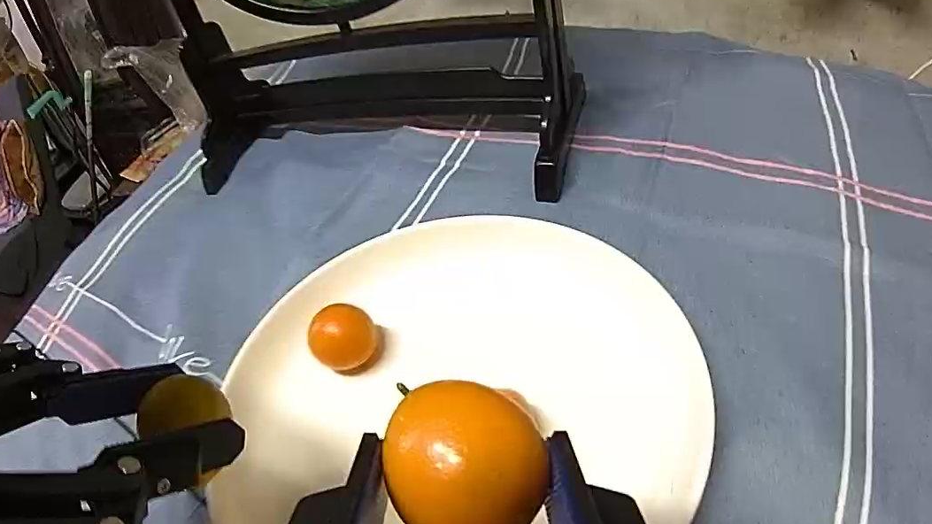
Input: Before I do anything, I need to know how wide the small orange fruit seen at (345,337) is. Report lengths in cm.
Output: About 4.0 centimeters
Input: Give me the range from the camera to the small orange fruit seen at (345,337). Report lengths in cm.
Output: About 29.2 centimeters
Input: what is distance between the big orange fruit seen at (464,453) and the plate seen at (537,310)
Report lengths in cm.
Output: About 20.8 centimeters
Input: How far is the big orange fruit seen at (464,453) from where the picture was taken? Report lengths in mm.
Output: About 104 millimeters
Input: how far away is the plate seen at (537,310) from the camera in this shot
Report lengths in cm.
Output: About 30.6 centimeters
